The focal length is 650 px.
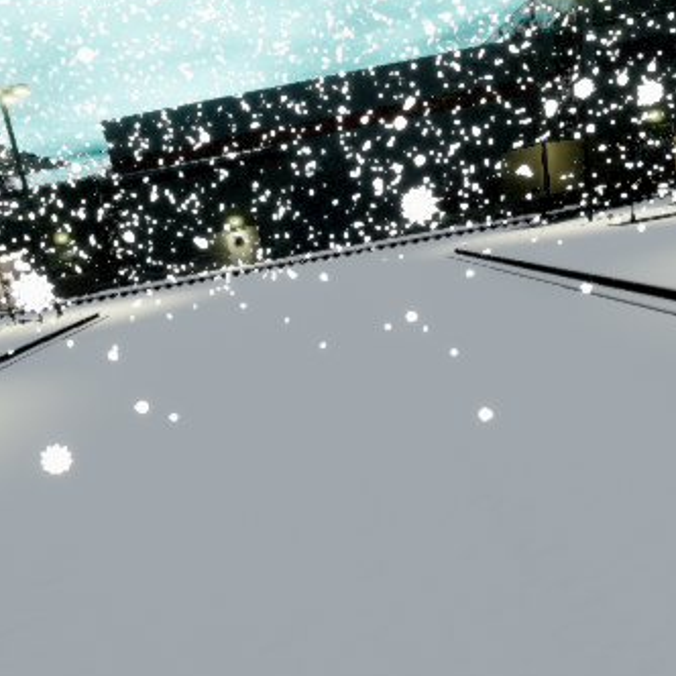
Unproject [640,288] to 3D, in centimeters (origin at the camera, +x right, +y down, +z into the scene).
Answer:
(554, -87, 1264)

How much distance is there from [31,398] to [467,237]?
28679 millimetres

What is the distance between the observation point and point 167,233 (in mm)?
45883

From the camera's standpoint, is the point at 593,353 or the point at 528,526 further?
the point at 593,353

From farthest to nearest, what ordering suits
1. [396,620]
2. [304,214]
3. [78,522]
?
1. [304,214]
2. [78,522]
3. [396,620]

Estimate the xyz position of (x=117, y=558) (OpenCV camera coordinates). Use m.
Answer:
(-1.88, 1.87, 5.24)

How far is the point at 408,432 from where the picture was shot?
7282 mm

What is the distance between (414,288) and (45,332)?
12999mm

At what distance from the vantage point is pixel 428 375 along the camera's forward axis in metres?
9.56

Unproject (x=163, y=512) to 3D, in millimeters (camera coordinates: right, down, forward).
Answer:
(-1703, 1700, 6103)

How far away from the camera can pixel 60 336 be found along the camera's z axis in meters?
22.5

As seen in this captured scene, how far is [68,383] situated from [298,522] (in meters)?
9.98

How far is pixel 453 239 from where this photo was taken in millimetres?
37767

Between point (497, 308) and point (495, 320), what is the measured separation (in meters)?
1.34

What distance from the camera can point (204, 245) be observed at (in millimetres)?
5251

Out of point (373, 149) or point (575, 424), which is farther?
point (373, 149)

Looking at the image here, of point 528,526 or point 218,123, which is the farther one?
point 218,123

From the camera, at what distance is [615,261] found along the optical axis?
16.0 metres

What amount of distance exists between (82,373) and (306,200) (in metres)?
33.4

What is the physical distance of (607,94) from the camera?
45.8 meters

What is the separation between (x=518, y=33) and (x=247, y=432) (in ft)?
146

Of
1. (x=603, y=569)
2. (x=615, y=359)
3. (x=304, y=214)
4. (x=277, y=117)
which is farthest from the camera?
(x=304, y=214)

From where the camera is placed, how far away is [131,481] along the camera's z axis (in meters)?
7.08
